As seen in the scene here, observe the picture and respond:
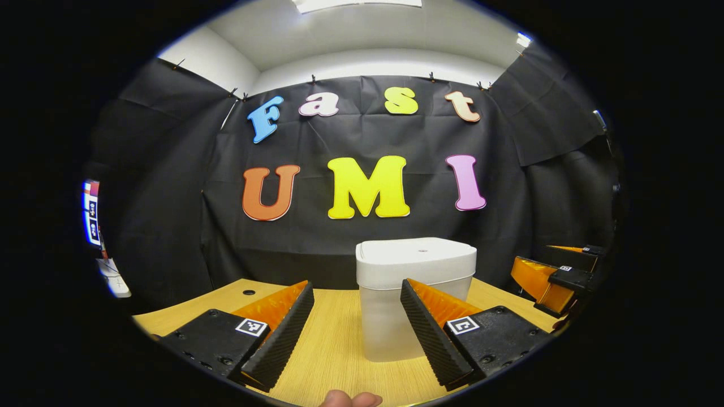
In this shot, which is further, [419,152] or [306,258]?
[419,152]

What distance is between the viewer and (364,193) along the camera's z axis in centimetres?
71.1

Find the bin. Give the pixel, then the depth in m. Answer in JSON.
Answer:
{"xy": [388, 313], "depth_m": 0.204}

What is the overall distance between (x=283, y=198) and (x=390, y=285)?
2.098 ft

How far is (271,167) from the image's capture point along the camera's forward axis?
732mm

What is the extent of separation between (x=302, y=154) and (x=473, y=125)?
0.887 m

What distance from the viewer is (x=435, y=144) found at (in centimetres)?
73.5

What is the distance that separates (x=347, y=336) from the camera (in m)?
0.325

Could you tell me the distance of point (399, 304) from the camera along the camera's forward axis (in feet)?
0.664

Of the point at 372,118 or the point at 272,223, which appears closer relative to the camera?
the point at 272,223

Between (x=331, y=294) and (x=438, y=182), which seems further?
(x=438, y=182)

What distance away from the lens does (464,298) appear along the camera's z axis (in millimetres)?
210

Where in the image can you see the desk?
(333, 345)

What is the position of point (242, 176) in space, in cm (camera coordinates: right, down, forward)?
(-55.4, -17.1, 71.7)

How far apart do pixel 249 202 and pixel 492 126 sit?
1.338m

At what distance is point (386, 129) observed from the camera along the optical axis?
76.1cm

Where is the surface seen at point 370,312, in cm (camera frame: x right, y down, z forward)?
(1.4, 16.2, 20.9)

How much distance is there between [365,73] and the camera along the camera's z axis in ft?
2.755

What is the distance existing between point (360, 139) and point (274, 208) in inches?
19.98
